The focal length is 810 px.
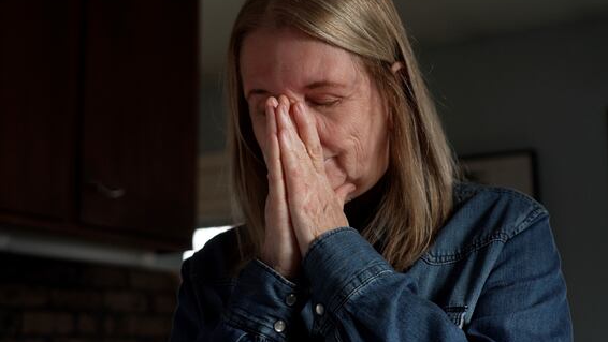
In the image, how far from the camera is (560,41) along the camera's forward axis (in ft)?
10.7

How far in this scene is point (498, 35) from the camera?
339cm

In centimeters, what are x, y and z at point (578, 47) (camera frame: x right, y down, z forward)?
(110, -49, 322)

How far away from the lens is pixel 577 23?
3232 mm

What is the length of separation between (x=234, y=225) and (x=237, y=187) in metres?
0.06

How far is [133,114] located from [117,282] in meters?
0.58

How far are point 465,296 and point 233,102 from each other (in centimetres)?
38

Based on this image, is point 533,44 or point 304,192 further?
point 533,44

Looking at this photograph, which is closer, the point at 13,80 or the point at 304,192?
the point at 304,192

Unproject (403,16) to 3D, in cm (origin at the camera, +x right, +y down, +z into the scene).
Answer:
(39, -61, 319)

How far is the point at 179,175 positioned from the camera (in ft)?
6.59

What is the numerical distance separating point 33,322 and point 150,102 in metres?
0.60

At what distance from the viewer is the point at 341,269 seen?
0.79 m

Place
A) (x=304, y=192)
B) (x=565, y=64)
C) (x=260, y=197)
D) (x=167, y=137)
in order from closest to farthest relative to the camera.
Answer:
(x=304, y=192), (x=260, y=197), (x=167, y=137), (x=565, y=64)

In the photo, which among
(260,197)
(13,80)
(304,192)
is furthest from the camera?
(13,80)

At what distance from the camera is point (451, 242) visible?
866 millimetres

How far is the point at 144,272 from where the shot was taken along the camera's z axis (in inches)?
92.6

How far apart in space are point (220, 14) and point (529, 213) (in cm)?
247

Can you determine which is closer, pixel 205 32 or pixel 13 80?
pixel 13 80

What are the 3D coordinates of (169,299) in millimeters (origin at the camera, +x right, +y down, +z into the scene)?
(-410, 392, 2455)

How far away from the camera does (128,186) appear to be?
6.00 feet

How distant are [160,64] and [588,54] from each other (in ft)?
6.27

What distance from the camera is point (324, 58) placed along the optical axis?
0.87 meters
